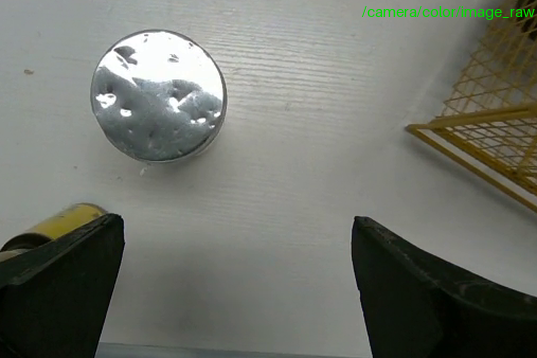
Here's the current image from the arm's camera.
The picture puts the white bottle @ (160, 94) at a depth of 18 centimetres.
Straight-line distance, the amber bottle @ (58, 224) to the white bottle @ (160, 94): 12 centimetres.
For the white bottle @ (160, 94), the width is 6 centimetres.
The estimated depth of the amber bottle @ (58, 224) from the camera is 25 centimetres.
